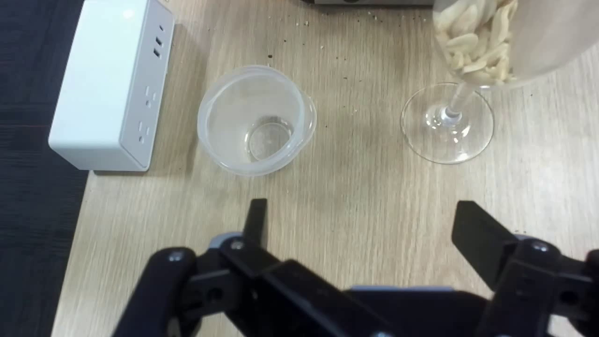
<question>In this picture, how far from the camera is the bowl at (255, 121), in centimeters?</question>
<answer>33.8cm</answer>
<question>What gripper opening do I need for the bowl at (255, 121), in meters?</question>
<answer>0.096m</answer>
